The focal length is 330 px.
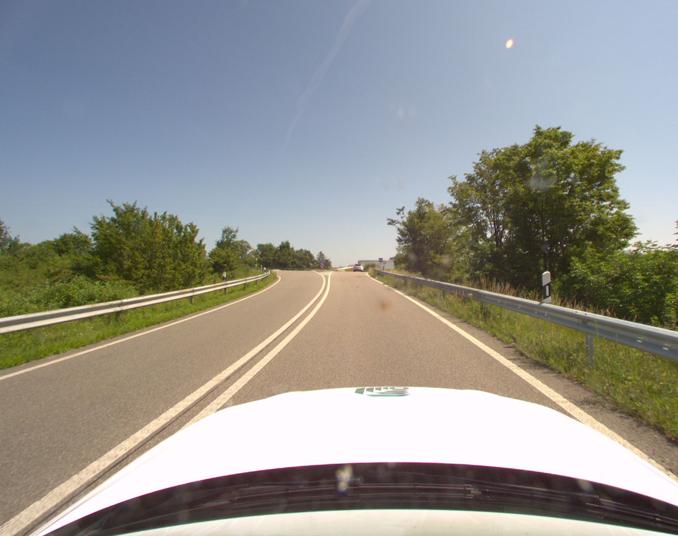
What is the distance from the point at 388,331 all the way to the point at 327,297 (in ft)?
28.5

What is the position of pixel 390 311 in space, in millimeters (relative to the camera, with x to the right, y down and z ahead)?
(1690, 1369, 10478)

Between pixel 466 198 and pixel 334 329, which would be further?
pixel 466 198

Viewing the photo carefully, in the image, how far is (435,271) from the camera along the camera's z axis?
31.8m

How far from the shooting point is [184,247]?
19.6 meters

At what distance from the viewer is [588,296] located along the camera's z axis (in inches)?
385

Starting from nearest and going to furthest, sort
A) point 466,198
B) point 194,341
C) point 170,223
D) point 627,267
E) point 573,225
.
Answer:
point 194,341 < point 627,267 < point 573,225 < point 466,198 < point 170,223

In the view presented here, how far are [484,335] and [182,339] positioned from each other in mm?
6571

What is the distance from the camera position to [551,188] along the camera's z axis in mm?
11022

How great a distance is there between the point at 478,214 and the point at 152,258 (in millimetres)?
18182

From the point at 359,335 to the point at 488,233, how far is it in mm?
17206

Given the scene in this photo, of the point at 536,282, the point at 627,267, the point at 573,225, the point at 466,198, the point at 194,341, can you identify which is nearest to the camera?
the point at 194,341

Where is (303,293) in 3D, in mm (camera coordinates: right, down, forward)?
(-1843, 1368, 18771)

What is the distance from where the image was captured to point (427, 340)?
6.35 m

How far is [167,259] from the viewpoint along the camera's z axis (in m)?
20.2

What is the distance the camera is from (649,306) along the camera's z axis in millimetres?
7432

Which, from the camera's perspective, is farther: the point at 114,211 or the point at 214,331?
the point at 114,211

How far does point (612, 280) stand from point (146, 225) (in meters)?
21.7

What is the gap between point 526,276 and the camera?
48.5 feet

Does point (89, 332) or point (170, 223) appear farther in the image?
point (170, 223)

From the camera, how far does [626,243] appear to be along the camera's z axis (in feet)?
38.1

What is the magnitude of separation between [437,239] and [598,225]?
65.2 ft

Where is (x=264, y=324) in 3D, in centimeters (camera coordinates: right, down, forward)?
(-190, 149, 913)
